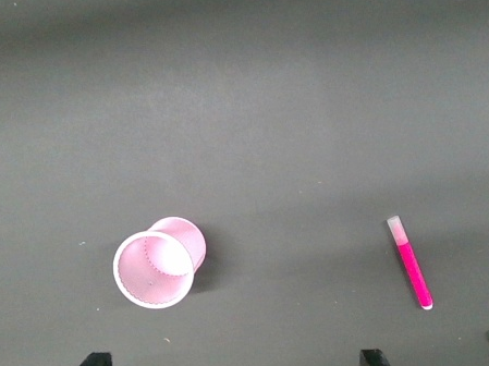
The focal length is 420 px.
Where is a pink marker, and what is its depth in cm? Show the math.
Location: (425, 296)
Opposite edges: (392, 217), (429, 309)
Size in the image = sqrt((429 - 392)^2 + (309 - 217)^2) = 99 px
Actual size: about 13.0 cm
Distance from the camera = focal length * actual size / size in the image = 420 * 13.0 / 99 = 55.2 cm
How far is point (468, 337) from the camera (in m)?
0.559
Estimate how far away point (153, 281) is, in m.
0.512
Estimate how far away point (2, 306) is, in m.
0.590
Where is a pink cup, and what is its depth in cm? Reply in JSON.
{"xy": [158, 260], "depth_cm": 53.3}
